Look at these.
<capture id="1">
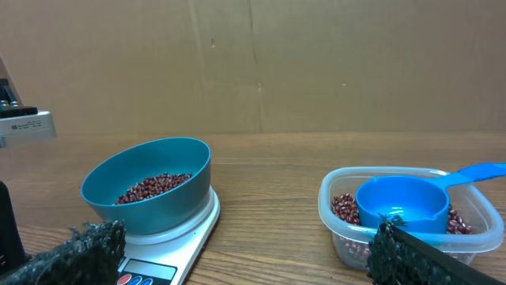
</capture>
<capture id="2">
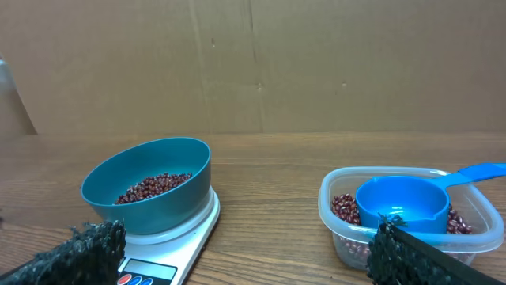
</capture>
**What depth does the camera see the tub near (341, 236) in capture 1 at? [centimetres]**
24.9

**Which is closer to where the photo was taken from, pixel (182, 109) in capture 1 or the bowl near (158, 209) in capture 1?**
bowl near (158, 209) in capture 1

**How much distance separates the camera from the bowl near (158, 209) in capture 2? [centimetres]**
28.5

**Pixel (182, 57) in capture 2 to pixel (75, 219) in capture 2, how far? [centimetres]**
41.4

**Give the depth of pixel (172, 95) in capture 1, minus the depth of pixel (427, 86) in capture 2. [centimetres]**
16.0

